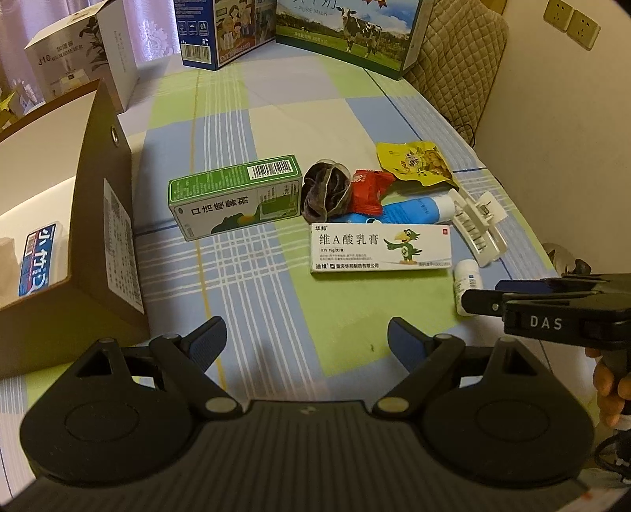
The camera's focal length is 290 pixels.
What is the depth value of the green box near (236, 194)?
22.7 cm
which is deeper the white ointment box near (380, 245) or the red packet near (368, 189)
the red packet
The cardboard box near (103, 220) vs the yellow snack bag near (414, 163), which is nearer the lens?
the cardboard box
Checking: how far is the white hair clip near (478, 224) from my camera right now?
24.9 cm
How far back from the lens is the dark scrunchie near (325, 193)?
23.3 cm
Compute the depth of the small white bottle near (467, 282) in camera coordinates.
22.4 cm
